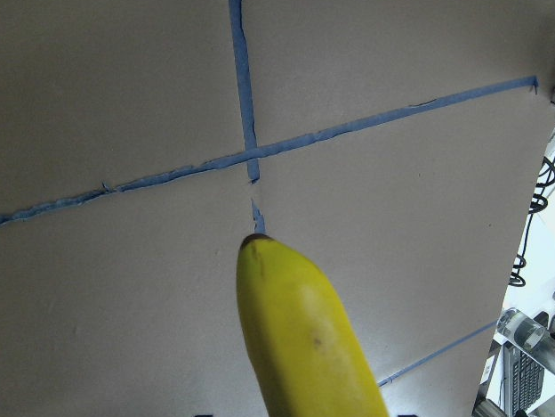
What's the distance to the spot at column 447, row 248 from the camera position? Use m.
0.516 meters
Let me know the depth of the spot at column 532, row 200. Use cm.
61.8 centimeters
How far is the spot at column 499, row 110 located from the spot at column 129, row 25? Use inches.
15.0 inches
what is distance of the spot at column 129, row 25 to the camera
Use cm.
25.1 centimeters
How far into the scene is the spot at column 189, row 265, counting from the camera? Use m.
0.346 meters
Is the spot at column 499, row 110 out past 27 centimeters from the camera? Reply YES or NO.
YES
